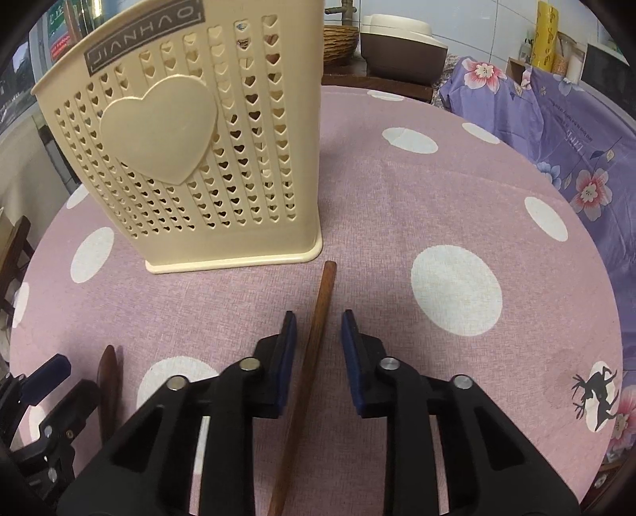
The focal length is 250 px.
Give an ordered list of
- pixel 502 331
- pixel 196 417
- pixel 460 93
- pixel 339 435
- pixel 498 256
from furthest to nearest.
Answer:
pixel 460 93 → pixel 498 256 → pixel 502 331 → pixel 339 435 → pixel 196 417

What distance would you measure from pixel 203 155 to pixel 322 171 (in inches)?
5.56

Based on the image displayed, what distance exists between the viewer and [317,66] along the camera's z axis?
66 mm

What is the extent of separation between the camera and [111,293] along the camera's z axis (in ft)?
0.45

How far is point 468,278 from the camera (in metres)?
0.14

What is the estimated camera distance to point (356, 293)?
0.459 ft

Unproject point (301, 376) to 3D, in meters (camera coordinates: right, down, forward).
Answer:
(-0.009, 0.059, 0.110)

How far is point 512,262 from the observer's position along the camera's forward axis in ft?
0.49

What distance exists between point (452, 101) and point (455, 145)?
36.6 centimetres

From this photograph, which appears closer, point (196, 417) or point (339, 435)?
point (196, 417)

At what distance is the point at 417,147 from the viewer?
0.805 feet

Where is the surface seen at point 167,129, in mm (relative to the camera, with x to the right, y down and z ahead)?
(-59, -49, 72)

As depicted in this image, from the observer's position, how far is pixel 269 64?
2.38 inches

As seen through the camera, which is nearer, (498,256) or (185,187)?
(185,187)

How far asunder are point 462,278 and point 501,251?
55 millimetres

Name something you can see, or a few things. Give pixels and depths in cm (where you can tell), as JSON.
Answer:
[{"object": "long brown chopstick", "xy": [314, 357], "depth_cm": 11.5}, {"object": "holder", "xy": [190, 150], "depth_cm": 8.2}, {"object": "purple floral cloth", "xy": [557, 139]}]

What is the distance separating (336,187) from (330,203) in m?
0.02

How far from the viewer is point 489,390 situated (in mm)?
98
